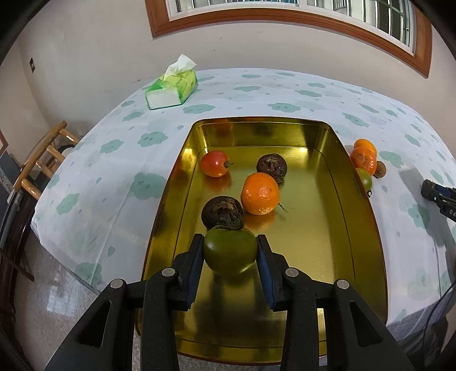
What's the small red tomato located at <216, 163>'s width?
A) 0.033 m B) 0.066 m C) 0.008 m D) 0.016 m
A
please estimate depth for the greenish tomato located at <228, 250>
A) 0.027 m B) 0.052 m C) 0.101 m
C
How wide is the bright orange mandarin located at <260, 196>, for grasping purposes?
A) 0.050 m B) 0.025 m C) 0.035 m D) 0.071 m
C
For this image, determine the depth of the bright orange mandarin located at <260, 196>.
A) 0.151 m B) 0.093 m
A
